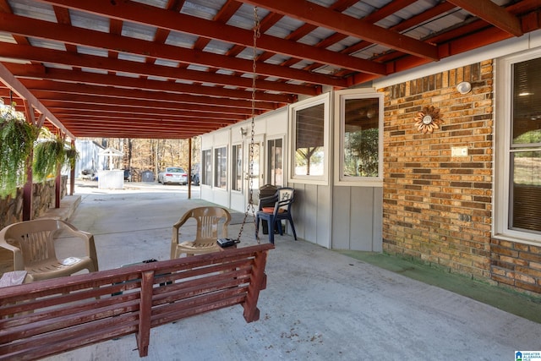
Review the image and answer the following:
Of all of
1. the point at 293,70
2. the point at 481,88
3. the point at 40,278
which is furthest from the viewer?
the point at 293,70

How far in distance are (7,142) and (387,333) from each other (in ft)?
13.3

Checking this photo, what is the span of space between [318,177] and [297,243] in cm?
121

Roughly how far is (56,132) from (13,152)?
7416 mm

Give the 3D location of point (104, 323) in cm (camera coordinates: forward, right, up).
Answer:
(160, -92, -79)

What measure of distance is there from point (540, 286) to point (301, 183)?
3.49 metres

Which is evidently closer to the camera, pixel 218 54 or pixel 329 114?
pixel 218 54

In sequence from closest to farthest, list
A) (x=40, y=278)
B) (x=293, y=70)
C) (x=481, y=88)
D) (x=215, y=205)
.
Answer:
(x=40, y=278)
(x=481, y=88)
(x=293, y=70)
(x=215, y=205)

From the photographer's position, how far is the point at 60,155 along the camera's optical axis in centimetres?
464

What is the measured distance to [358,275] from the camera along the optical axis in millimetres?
3570

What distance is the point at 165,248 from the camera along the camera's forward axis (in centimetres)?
460

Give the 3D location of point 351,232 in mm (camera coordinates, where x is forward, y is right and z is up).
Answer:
(4676, 1299, -830)

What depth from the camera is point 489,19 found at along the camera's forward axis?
7.85 ft

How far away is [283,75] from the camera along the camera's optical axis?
13.4 feet

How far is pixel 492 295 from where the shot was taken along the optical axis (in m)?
2.98

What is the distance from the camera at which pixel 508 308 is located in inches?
107

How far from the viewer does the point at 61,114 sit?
709cm

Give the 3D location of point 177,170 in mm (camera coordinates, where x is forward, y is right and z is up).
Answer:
(20391, -6556, 712)

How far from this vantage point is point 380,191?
4.46 meters

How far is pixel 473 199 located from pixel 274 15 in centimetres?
295

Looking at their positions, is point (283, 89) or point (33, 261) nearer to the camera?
point (33, 261)

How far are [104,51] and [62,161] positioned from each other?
222 centimetres

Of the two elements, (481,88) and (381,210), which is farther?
(381,210)
